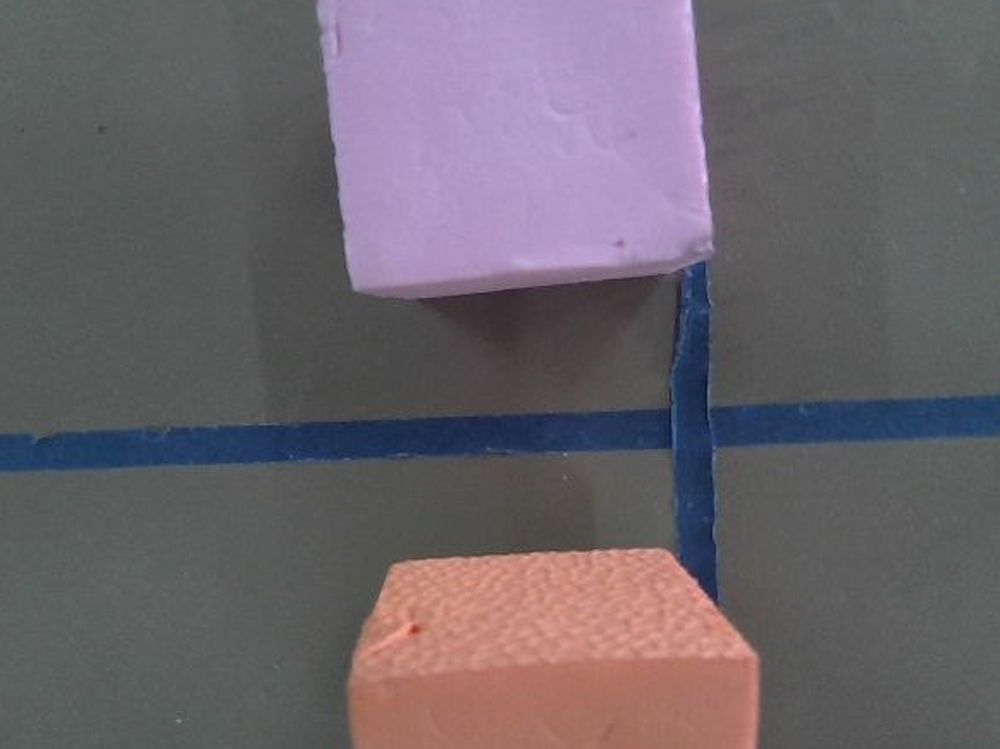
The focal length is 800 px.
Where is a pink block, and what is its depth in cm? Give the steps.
Location: (513, 90)
Edges: (333, 128), (697, 95)
Apparent span = √((697 − 333)² + (128 − 95)²) = 365 px
Actual span ≈ 6.1 cm
Depth = focal length × actual span ÷ apparent span = 800 × 6.1 ÷ 365 = 13.4 cm
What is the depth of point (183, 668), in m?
0.207
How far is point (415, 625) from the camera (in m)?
0.125
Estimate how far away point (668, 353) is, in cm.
19.3
